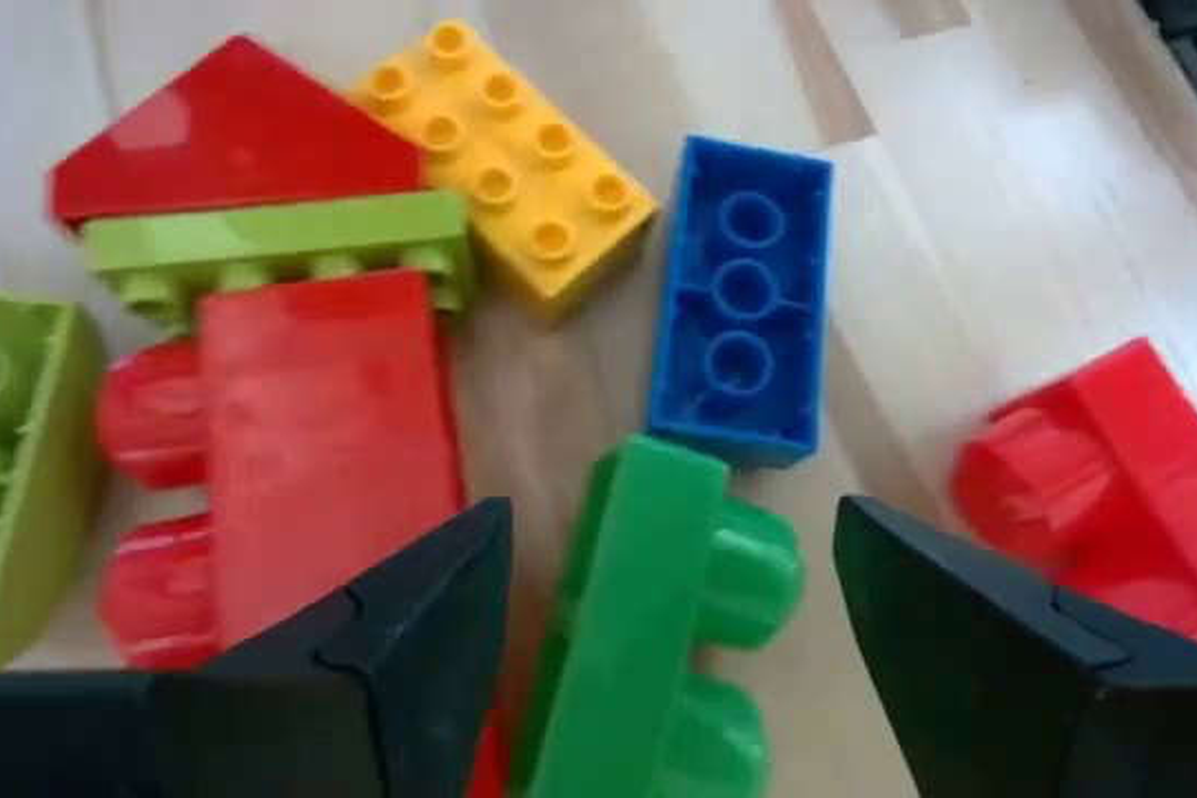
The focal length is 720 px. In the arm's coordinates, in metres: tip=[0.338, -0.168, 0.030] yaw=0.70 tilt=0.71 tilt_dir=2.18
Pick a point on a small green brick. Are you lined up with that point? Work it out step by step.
Small green brick: at (176, 256)
Going straight down, the gripper lands at: (679, 539)
Offset right in the picture ≈ -0.086 m
Offset up in the picture ≈ 0.047 m
Picture right, in the arm's axes = (cos(yaw), sin(yaw)) = (cos(0.70), sin(0.70)) = (0.765, 0.644)
Picture up, in the arm's axes = (-sin(yaw), cos(yaw)) = (-0.644, 0.765)
Move = offset right * picture right + offset up * picture up = -0.086 * (0.765, 0.644) + 0.047 * (-0.644, 0.765) = (-0.096, -0.019) m
Goal = tip + move = (0.338, -0.168) + (-0.096, -0.019) = (0.242, -0.187) m
Length of the move = sqrt((-0.096)^2 + (-0.019)^2) = 0.098 m
Lined up (within 0.02 m)? 0.098 >= 0.02, so no
